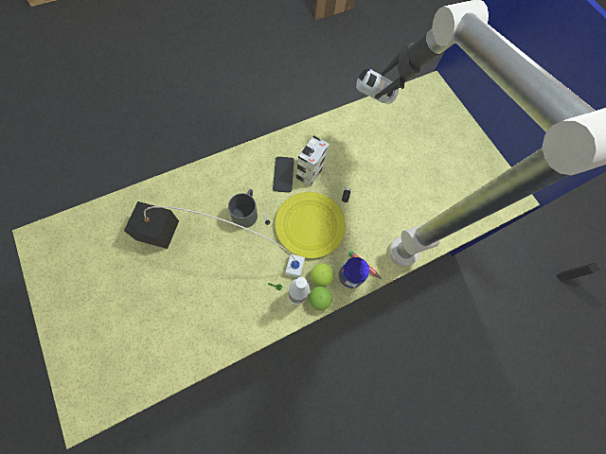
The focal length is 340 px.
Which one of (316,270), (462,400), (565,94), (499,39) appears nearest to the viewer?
(565,94)

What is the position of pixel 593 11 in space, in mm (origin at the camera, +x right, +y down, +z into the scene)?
(781, -580, 925)

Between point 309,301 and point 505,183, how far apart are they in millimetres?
665

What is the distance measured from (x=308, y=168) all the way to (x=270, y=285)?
0.415m

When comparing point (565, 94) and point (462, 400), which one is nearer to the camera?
point (565, 94)

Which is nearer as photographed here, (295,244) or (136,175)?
(295,244)

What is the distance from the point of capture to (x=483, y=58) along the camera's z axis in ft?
2.176

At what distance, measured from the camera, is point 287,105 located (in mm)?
2288

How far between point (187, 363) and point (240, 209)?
52.8cm

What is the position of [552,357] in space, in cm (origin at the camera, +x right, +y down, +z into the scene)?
(133.6, 69.7, 184.0)

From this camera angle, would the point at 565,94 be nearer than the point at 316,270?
Yes

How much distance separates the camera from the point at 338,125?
1.384m

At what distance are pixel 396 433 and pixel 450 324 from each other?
617 millimetres

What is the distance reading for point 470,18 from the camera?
72.2 centimetres

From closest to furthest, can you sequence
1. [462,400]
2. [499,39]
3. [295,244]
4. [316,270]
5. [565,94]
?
[565,94], [499,39], [316,270], [295,244], [462,400]

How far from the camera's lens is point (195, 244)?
3.861 ft

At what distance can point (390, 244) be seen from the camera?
1.204 m

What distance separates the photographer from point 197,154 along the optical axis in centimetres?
211.7

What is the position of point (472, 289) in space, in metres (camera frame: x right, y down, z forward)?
(0.958, 0.355, 1.938)

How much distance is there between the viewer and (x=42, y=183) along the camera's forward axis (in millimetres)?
1986

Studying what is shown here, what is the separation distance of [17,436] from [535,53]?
2583mm

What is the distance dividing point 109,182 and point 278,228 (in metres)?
1.358

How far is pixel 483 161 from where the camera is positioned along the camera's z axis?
137.1cm
